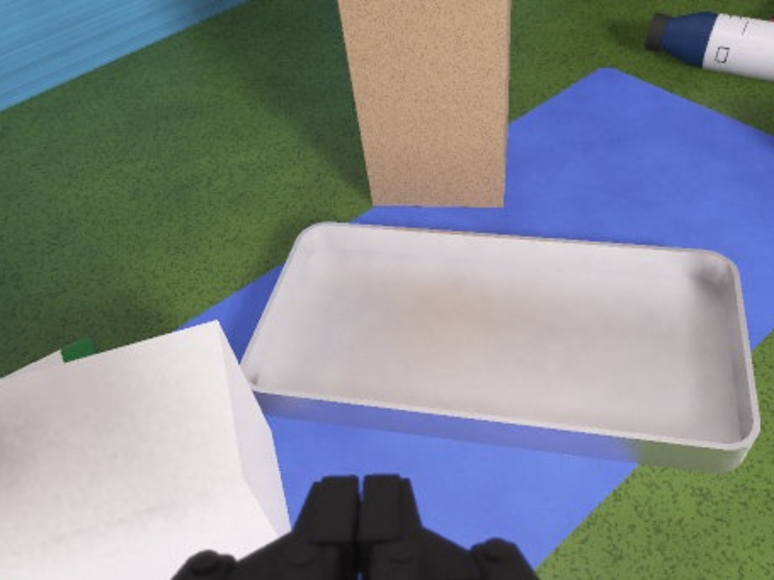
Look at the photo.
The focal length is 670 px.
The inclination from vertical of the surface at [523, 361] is 90 degrees.
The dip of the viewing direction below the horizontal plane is 46 degrees.
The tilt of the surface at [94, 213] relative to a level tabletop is 0 degrees.
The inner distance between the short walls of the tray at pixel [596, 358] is 26.5 centimeters.
